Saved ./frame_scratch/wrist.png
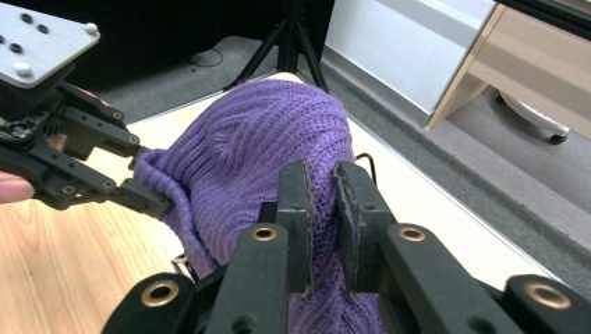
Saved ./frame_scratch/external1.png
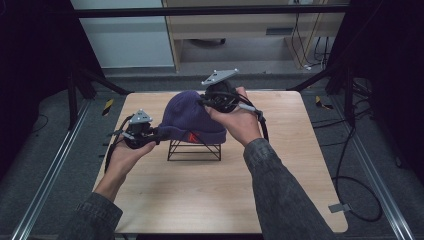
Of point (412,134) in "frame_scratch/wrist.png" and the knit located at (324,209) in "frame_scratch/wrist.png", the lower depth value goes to the knit located at (324,209) in "frame_scratch/wrist.png".
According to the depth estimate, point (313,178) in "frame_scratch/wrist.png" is 105 millimetres from the camera.
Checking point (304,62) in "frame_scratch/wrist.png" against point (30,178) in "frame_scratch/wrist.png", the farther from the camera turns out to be point (304,62) in "frame_scratch/wrist.png".
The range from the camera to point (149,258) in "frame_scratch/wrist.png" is 345 millimetres.
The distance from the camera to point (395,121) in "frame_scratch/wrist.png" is 1476 millimetres.
